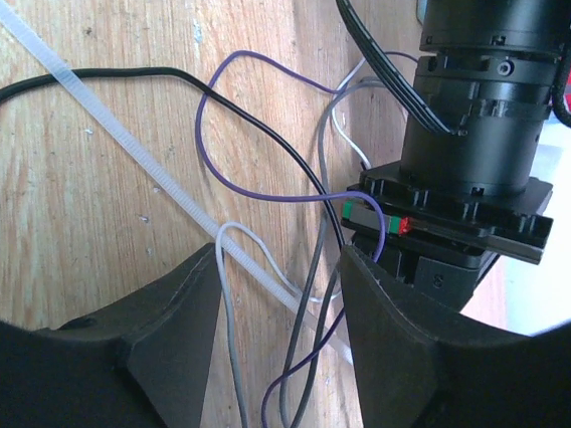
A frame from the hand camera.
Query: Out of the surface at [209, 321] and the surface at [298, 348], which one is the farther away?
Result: the surface at [298, 348]
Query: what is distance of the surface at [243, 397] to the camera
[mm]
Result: 168 millimeters
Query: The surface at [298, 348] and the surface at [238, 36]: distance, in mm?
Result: 149 millimeters
